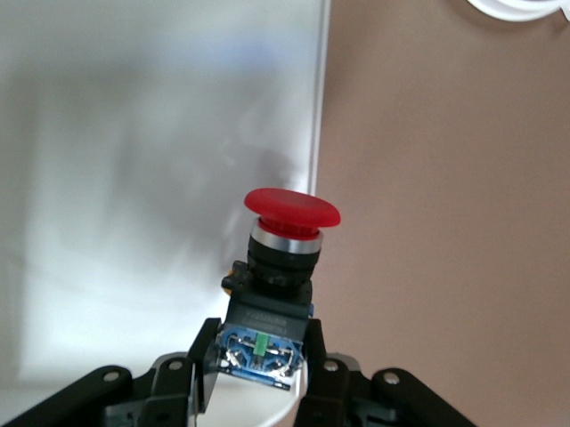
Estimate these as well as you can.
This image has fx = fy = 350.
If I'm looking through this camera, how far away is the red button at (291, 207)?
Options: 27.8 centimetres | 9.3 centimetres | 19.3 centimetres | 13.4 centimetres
13.4 centimetres
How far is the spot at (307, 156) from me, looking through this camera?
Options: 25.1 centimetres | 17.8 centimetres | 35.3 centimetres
25.1 centimetres
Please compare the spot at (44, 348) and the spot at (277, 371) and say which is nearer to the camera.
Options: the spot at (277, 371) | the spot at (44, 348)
the spot at (277, 371)
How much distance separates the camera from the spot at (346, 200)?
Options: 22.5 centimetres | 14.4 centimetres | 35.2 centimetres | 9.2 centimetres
35.2 centimetres
